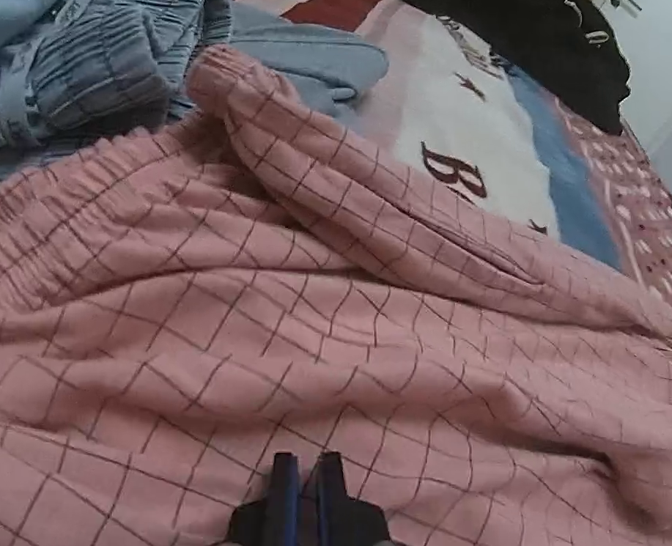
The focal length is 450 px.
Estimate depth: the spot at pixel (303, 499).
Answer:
11.2 cm.
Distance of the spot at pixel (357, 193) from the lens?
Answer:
16.8 cm.
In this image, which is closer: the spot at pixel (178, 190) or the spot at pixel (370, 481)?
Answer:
The spot at pixel (370, 481).
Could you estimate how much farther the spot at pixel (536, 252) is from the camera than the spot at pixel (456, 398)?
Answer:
7.3 cm.
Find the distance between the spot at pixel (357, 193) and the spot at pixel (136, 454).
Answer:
11.7 cm.
